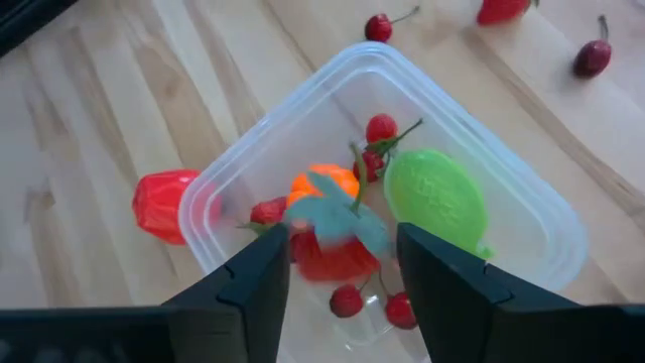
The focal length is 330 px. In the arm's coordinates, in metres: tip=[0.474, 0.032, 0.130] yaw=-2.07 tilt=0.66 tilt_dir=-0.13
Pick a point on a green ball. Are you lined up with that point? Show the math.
Green ball: pixel (434, 200)
Going straight down, the gripper lands at: (386, 251)
Gap right in the image: about 0.032 m
Gap up in the image: about 0.027 m
Image right, in the arm's axes = (cos(yaw), sin(yaw)) = (cos(-2.07), sin(-2.07)) = (-0.479, -0.878)
Image up, in the arm's axes = (-sin(yaw), cos(yaw)) = (0.878, -0.479)
Move = gap right * image right + gap up * image up = 0.032 * (-0.479, -0.878) + 0.027 * (0.878, -0.479) = (0.008, -0.041) m
Goal = tip + move = (0.474, 0.032) + (0.008, -0.041) = (0.482, -0.009) m
Length of the move = sqrt(0.008^2 + (-0.041)^2) = 0.042 m
Lined up (within 0.02 m)? 0.042 >= 0.02, so no
